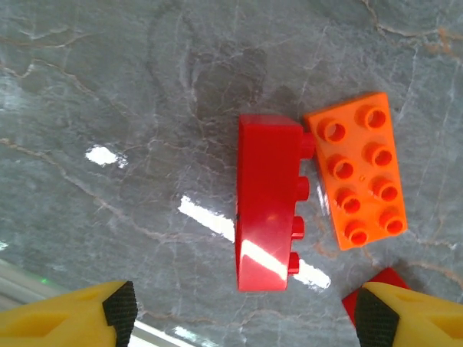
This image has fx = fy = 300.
* **lateral and vertical TCP move to the red brick at [264, 203] (cm; count right and up as positive):** [+0.6, +2.1]
* **EE-frame delta to the orange brick at [359, 180] (cm; count right and up and forward as positive):** [+4.7, +1.9, +4.6]
